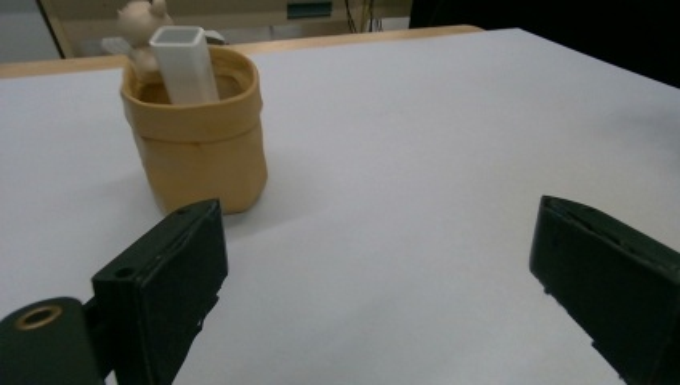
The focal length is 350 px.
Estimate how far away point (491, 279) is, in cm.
19.3
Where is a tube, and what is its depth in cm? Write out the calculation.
Position in the image: (186, 64)
Edge pixels: (160, 70), (208, 60)
Size in the image = √((208 − 160)² + (70 − 60)²) = 49 px
Real size ≈ 2.3 cm
Distance from the camera = focal length × real size / size in the image = 350 × 2.3 / 49 = 16.4 cm
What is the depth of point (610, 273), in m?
0.068
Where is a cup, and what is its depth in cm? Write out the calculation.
Position in the image: (196, 137)
Edge pixels: (136, 148), (260, 122)
Size in the image = √((260 − 136)² + (148 − 122)²) = 127 px
Real size ≈ 6.2 cm
Distance from the camera = focal length × real size / size in the image = 350 × 6.2 / 127 = 17.1 cm
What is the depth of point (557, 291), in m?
0.083
